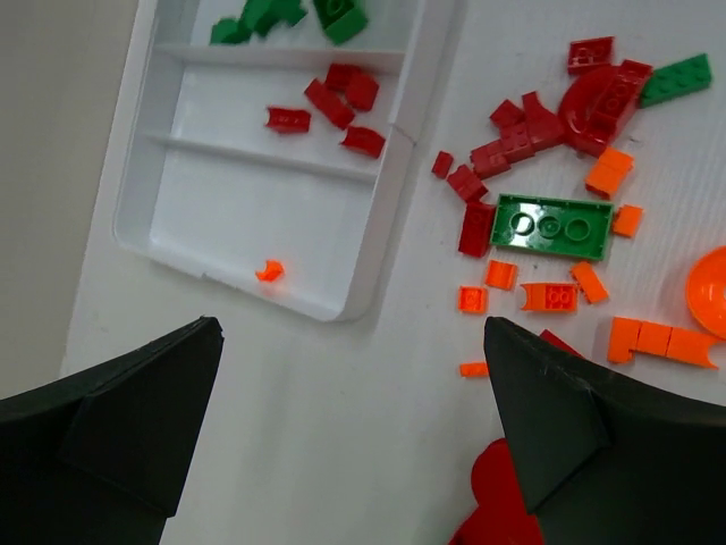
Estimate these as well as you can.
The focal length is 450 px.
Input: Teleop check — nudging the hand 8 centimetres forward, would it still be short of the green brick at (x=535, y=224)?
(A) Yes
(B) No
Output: (A) Yes
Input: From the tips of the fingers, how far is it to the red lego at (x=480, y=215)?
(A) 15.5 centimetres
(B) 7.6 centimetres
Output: (A) 15.5 centimetres
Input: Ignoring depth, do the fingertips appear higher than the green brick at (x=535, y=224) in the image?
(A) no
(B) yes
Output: (A) no
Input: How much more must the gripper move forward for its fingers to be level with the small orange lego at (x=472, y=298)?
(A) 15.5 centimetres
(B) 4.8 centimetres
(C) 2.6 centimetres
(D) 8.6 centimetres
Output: (D) 8.6 centimetres
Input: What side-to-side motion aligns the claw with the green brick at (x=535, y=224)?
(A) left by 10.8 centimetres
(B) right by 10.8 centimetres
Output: (B) right by 10.8 centimetres
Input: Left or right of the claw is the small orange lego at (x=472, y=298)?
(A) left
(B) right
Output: (B) right
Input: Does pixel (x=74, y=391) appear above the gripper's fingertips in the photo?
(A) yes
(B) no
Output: (B) no
